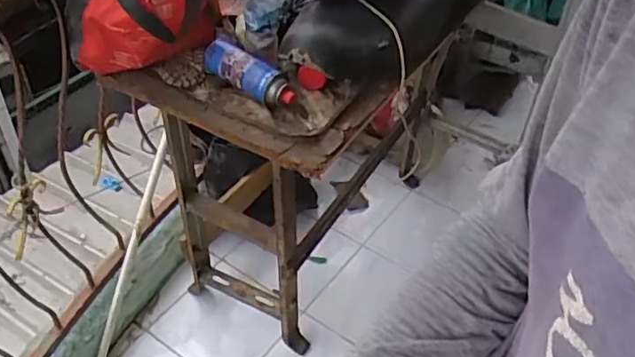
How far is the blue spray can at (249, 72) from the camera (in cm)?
108.8
